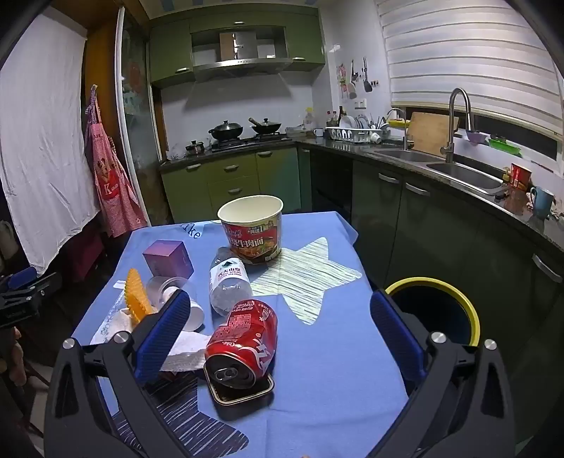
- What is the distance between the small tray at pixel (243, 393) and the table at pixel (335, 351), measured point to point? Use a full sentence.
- As the crow flies, the small tray at pixel (243, 393) to the table at pixel (335, 351) is 13.4 centimetres.
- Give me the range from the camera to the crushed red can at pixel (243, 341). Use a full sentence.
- Relative to the camera, the crushed red can at pixel (243, 341) sits at a depth of 19.9 centimetres.
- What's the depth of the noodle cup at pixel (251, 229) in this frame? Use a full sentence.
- The z-distance from the camera to the noodle cup at pixel (251, 229) is 39.6 centimetres.
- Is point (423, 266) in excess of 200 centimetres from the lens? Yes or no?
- no
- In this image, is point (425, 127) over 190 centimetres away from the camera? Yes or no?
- no
